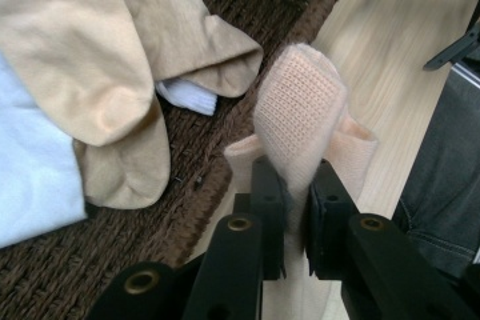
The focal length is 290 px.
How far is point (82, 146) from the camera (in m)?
0.190
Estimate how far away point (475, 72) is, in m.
1.138
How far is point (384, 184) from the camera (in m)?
0.260
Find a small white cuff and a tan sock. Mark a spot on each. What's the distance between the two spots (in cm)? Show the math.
Small white cuff: at (186, 98), depth: about 21.6 cm
Tan sock: at (103, 74), depth: about 19.2 cm
Offset across the image: about 5.0 cm
Depth offset = 21.6 - 19.2 = 2.4 cm
Straight-line distance = sqrt(offset across the image^2 + depth offset^2) = sqrt(5.0^2 + 2.4^2) = 5.5 cm
